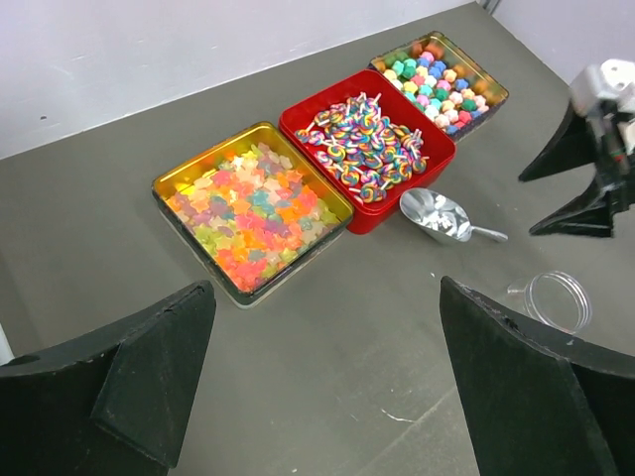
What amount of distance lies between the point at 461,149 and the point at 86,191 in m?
0.531

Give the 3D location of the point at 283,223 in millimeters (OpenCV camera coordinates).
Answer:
(-48, -19, 479)

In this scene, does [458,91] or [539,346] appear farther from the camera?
[458,91]

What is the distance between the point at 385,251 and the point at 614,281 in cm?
34.8

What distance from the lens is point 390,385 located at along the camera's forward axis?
43.0 cm

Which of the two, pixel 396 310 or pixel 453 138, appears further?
pixel 453 138

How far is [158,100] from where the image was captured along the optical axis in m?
0.528

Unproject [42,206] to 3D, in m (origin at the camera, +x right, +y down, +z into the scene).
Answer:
(-0.323, -0.037, 0.441)

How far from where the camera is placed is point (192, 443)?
0.369 meters

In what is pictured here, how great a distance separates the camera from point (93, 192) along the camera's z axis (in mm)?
461

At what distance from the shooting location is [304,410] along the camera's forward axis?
0.402 metres

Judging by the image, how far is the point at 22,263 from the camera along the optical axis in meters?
0.410

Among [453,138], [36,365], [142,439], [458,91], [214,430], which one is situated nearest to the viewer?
[36,365]

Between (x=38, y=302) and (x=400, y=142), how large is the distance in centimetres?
48.8

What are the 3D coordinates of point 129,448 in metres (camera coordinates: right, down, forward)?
(-0.044, 0.048, 0.087)

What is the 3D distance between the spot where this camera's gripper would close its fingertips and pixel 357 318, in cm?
31.9

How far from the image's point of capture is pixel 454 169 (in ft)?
1.930

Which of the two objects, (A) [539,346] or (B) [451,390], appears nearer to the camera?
(A) [539,346]

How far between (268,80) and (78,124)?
0.883 feet

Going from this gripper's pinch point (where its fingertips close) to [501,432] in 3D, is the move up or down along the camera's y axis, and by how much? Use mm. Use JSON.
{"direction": "down", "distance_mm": 29}

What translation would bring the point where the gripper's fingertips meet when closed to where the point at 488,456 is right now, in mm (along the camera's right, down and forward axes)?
(44, 40, -46)

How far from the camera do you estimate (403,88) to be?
0.622 m

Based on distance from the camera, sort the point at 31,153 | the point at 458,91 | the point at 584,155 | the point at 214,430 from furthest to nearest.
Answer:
the point at 458,91, the point at 31,153, the point at 584,155, the point at 214,430

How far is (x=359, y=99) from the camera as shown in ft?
1.900

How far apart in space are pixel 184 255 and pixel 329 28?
43.1cm

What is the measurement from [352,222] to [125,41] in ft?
1.102

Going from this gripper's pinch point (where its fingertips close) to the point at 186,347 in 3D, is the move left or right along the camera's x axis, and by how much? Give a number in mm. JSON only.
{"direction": "left", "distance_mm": 44}
